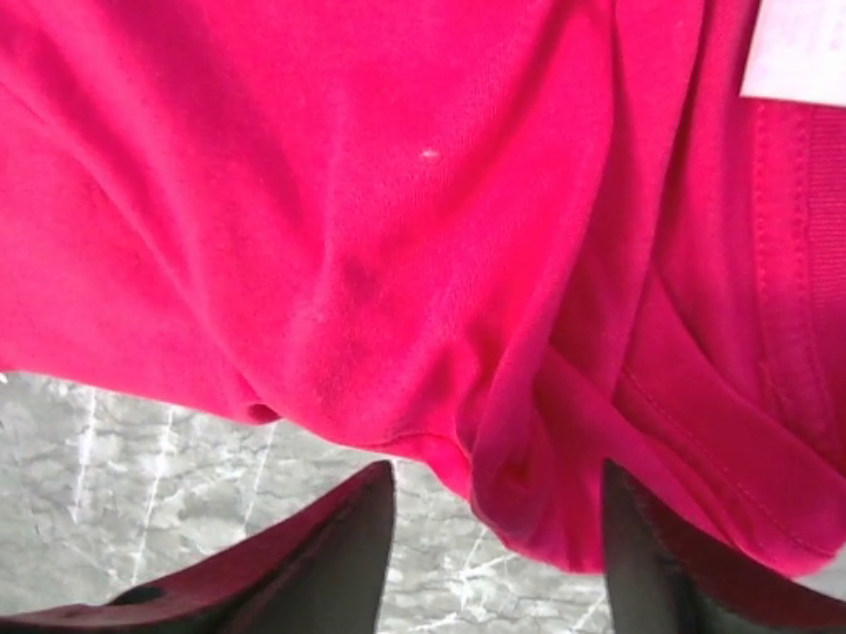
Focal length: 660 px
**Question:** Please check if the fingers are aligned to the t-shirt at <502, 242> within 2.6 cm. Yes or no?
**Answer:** no

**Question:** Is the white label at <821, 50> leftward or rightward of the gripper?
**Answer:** right

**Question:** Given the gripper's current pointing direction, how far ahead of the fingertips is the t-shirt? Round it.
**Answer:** roughly 3 cm

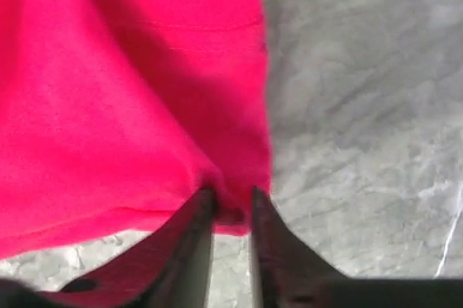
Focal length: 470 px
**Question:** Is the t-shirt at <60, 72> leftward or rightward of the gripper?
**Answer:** left

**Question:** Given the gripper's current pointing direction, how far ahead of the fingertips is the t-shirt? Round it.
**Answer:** roughly 3 cm

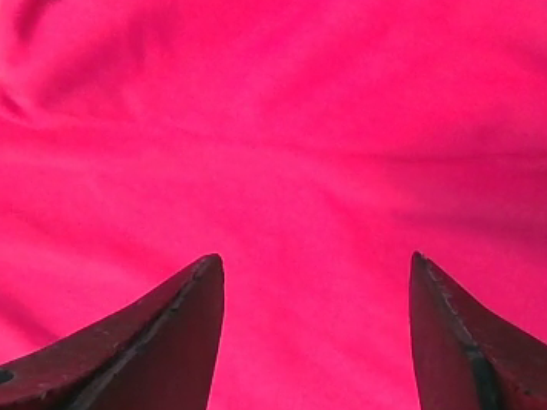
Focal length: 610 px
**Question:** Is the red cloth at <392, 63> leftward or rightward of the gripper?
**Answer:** right

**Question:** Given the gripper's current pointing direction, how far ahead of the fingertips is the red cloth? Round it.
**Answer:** roughly 7 cm

